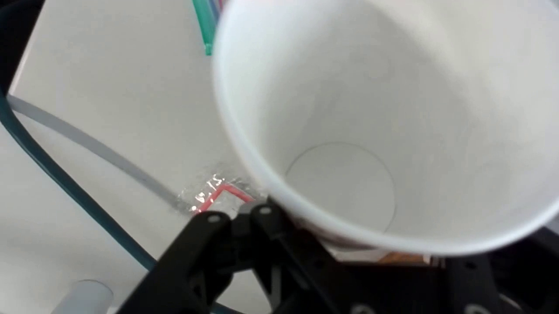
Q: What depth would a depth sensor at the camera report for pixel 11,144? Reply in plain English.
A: It's 23 centimeters away.
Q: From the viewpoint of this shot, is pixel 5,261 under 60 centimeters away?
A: yes
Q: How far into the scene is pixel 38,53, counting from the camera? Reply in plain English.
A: 20 centimeters or so.
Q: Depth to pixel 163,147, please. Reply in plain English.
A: Roughly 23 centimeters from the viewpoint.
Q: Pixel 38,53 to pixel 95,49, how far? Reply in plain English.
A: Best guess: 4 centimeters.
